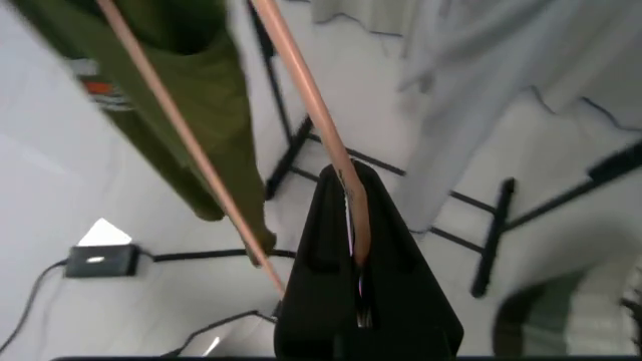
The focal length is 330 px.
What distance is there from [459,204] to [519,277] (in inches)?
10.88

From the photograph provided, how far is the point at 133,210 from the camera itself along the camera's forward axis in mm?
1120

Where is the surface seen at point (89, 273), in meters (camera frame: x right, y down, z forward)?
(-0.703, 0.280, 0.989)

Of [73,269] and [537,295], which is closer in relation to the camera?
[537,295]

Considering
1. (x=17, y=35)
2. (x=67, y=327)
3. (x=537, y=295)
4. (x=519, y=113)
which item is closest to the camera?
(x=537, y=295)

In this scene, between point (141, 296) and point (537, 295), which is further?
point (141, 296)

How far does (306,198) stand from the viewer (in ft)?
3.649

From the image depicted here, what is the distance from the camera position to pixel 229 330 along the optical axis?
73.1cm

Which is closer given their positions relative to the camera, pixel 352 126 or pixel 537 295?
pixel 537 295

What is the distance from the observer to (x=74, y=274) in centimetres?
98.8

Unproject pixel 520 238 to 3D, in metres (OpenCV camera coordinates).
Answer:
(0.648, 0.177, 1.024)

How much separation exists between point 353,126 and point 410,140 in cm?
21.5

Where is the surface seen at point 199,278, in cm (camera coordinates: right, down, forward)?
(-37.3, 30.1, 101.7)

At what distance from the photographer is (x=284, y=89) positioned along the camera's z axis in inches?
50.95

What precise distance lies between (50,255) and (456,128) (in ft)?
4.167

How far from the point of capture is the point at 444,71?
1.632 ft

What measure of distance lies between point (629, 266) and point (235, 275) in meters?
0.939

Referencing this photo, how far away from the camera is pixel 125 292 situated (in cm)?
100.4

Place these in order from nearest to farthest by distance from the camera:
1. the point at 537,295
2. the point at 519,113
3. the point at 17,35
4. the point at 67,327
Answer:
1. the point at 537,295
2. the point at 67,327
3. the point at 519,113
4. the point at 17,35

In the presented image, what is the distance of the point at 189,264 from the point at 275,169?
1.357 ft

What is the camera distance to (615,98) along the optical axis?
1103 millimetres

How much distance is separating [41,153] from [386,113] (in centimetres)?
132.6

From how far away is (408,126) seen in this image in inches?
47.26
